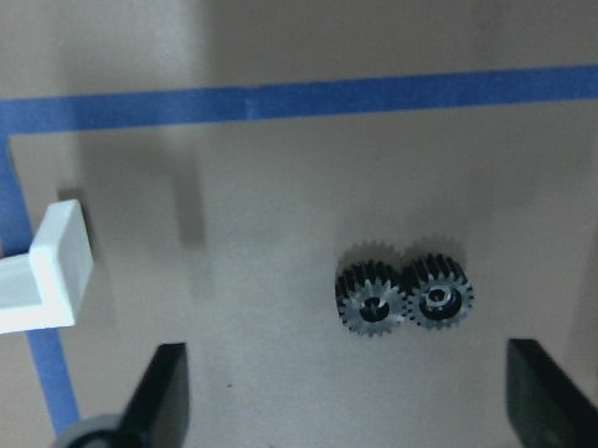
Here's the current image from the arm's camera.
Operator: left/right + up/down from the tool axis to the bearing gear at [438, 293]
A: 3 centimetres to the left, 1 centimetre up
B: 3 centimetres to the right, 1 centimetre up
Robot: B: 3 centimetres to the right, 1 centimetre up
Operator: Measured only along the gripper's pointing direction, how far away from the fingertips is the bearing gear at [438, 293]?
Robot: 2 centimetres
